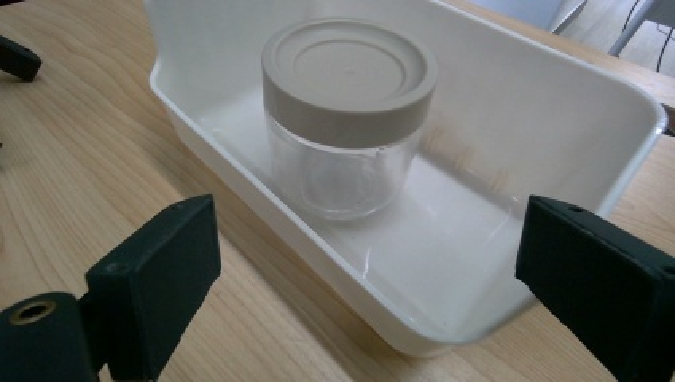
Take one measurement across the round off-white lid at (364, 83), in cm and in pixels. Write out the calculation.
Actual size: about 7.2 cm
Edges: (263, 83), (433, 83)
Size in pixels = 433 - 263 = 170 px
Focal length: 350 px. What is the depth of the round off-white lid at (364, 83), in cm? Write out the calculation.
Distance from the camera = focal length * actual size / size in pixels = 350 * 7.2 / 170 = 14.8 cm
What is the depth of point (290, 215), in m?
0.144
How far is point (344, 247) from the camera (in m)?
0.195
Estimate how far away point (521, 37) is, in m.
0.177
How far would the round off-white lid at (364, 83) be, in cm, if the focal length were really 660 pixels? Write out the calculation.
Distance from the camera = focal length * actual size / size in pixels = 660 * 7.2 / 170 = 28.0 cm
